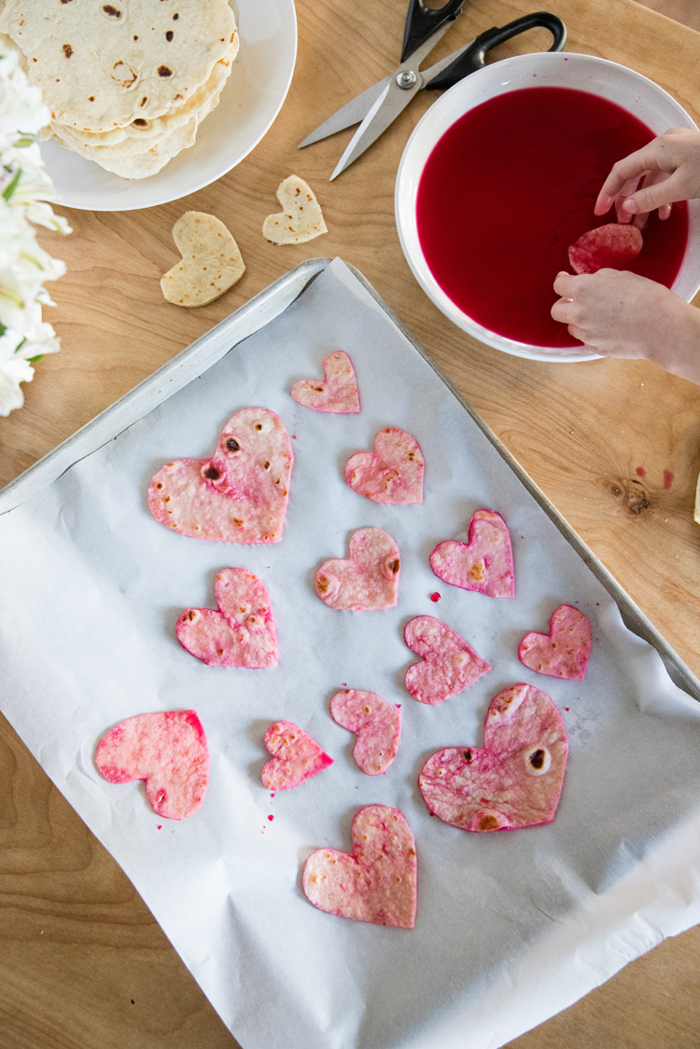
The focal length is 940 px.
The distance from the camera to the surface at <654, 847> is 25.5 in.
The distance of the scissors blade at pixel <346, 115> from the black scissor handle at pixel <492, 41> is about 4.6 in.
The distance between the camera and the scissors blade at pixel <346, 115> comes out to 27.5 in.
